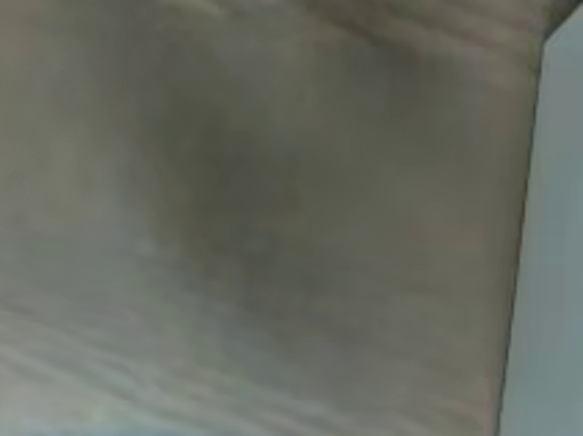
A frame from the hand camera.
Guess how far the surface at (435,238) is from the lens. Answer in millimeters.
roughly 401 millimeters
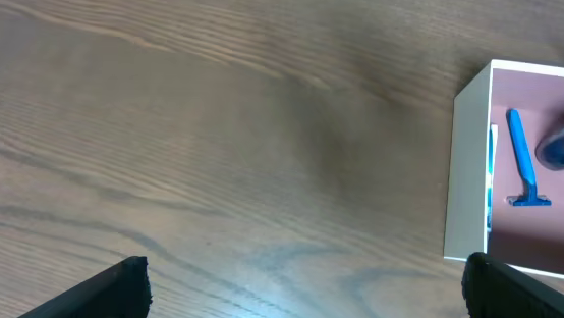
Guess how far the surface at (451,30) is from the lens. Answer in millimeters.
roughly 416 millimeters
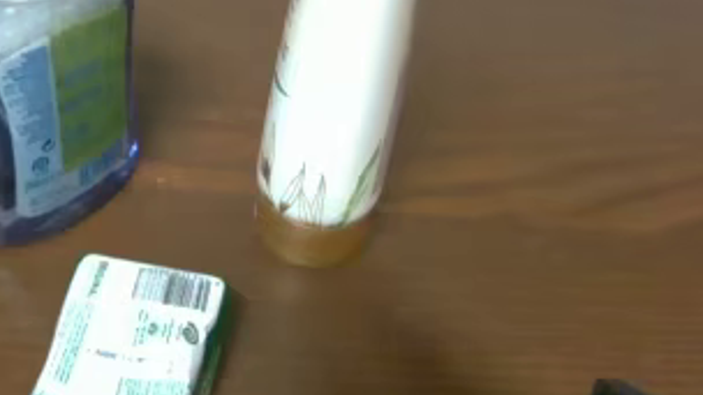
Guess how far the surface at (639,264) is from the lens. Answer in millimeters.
roughly 335 millimeters
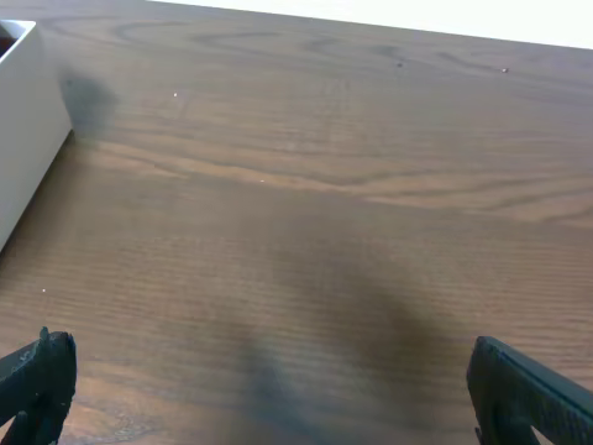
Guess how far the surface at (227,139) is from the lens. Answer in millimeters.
roughly 351 millimeters
